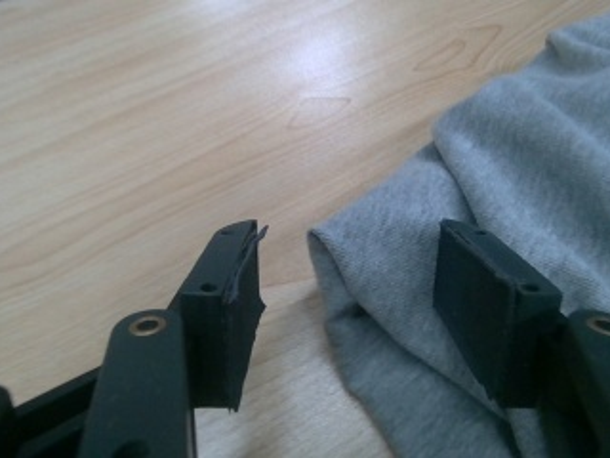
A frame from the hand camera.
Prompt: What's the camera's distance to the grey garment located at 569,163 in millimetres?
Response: 113

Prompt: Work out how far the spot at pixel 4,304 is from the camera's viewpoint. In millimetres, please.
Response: 132

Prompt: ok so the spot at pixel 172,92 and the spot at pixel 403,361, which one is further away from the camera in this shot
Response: spot at pixel 172,92

